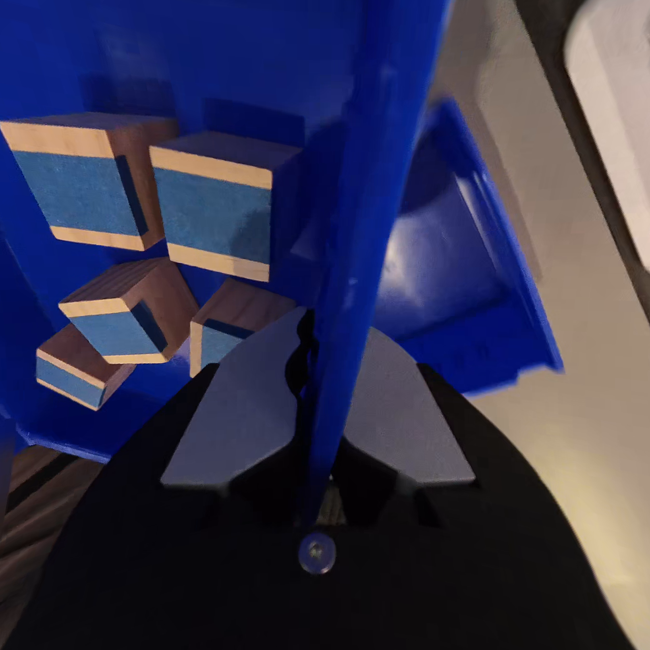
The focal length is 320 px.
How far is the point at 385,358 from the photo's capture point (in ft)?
0.325

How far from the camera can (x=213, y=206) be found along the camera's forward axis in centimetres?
10.3

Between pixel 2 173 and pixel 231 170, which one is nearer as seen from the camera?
pixel 231 170

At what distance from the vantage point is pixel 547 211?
28.5 centimetres

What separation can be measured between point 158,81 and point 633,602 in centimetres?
104.7

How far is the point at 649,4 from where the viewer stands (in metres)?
0.210

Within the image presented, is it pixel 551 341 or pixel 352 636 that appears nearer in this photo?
pixel 352 636

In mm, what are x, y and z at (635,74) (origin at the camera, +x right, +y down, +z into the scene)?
(218, -175, 227)

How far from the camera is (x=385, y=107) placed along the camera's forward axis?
0.043 metres

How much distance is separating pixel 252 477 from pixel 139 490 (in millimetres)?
22

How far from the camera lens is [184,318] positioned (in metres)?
0.164

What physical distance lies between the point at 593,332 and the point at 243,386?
1.273 ft

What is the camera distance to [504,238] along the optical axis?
236 mm

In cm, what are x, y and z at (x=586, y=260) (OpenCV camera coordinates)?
(24.3, -6.0, 29.9)

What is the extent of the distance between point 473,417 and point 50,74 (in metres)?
0.190

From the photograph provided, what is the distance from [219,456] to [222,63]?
0.420ft

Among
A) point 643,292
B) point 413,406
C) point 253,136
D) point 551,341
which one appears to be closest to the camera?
point 413,406

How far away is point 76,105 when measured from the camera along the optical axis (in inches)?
5.00

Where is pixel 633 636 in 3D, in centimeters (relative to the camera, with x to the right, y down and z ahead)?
(66.8, 67.5, 68.8)

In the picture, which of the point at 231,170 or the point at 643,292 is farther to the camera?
the point at 643,292

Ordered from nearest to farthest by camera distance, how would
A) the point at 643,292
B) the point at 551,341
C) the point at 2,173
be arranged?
the point at 2,173
the point at 551,341
the point at 643,292

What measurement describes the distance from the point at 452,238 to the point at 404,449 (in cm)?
28.8

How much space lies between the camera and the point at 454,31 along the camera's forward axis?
0.238 m
